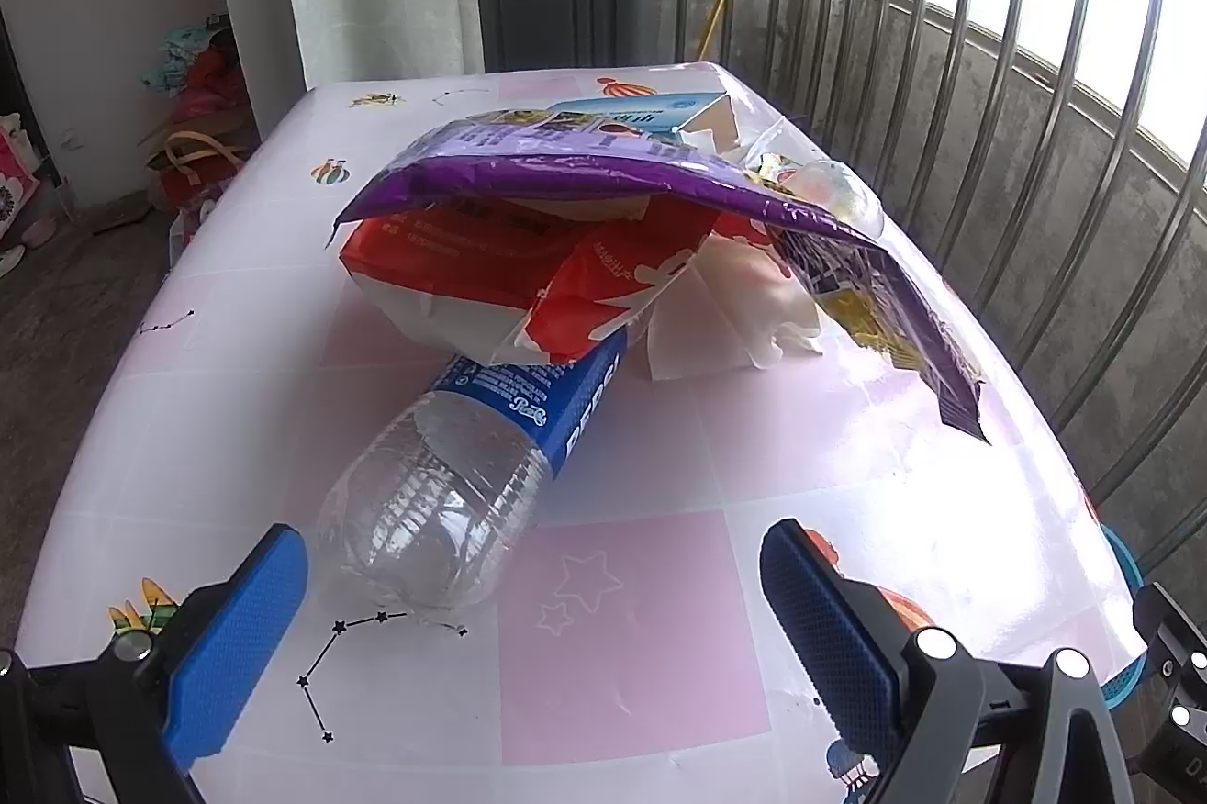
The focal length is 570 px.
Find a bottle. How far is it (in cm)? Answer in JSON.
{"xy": [458, 487], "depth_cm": 17.1}
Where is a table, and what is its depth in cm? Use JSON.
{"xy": [623, 708], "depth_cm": 17.0}
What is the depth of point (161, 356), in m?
0.302
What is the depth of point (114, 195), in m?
1.626
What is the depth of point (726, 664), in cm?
17.7
